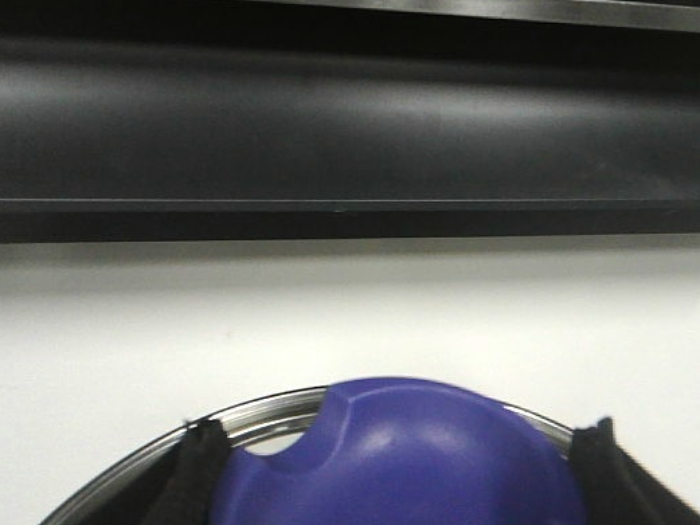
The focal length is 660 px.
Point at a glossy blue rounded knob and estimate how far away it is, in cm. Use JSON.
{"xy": [421, 510], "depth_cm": 10.8}
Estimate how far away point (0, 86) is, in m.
0.330
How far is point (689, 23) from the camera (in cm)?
37.8
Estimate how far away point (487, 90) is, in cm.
40.0
